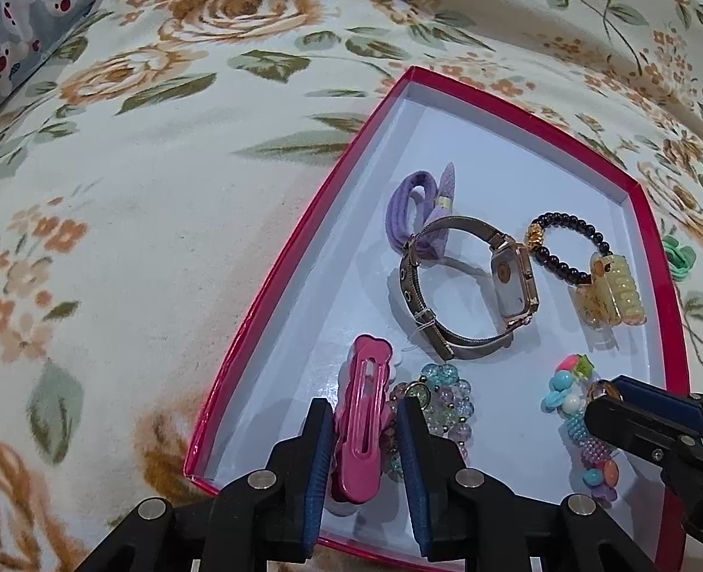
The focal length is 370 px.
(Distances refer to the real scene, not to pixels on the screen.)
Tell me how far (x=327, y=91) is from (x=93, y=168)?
192 millimetres

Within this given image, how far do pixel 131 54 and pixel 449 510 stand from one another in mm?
474

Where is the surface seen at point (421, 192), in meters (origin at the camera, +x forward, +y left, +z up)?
(0.195, -0.038, 0.051)

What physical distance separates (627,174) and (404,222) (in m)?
0.216

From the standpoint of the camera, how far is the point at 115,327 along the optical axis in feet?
0.494

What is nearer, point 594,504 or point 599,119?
point 594,504

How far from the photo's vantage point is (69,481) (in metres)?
0.113

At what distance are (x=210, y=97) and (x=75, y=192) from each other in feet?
0.433

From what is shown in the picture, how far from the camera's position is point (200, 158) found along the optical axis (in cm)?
21.4

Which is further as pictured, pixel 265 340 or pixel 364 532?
pixel 265 340

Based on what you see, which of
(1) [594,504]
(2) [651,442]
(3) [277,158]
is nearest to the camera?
(1) [594,504]

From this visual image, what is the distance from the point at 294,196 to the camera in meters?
0.189

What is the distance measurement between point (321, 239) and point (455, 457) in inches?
4.33

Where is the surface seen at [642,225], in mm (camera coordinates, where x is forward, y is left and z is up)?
(216, -221, 52)

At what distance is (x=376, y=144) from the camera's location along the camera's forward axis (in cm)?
21.2

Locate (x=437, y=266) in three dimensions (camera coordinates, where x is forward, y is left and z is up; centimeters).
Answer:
(17.4, -4.1, 0.9)

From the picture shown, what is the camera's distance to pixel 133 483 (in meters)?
0.118

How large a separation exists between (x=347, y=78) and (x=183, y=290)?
24.2 cm

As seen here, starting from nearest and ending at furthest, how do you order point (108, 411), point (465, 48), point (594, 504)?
point (594, 504) < point (108, 411) < point (465, 48)

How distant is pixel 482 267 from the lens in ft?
0.587

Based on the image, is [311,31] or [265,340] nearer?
[265,340]

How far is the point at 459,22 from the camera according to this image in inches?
14.65

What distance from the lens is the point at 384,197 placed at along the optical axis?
0.634ft
